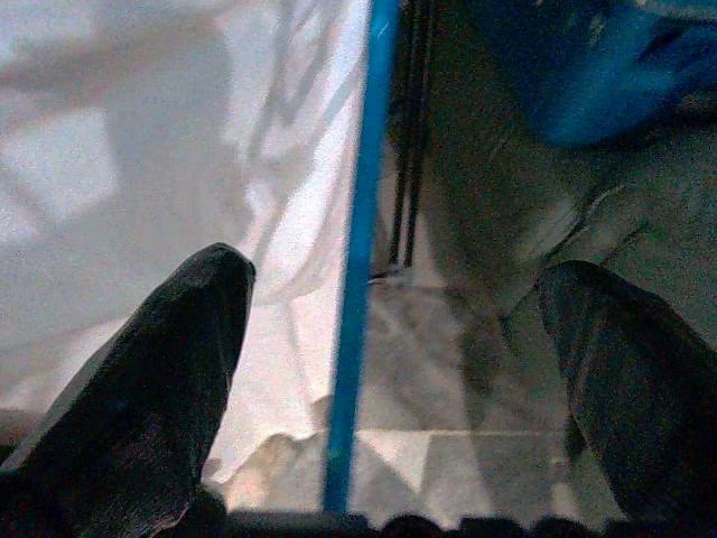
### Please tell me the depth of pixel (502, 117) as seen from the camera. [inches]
24.0 inches

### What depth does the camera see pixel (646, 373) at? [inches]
2.7 inches

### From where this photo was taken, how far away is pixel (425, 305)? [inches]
36.0 inches

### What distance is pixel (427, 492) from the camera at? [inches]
28.6 inches

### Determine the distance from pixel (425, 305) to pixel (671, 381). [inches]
33.8 inches

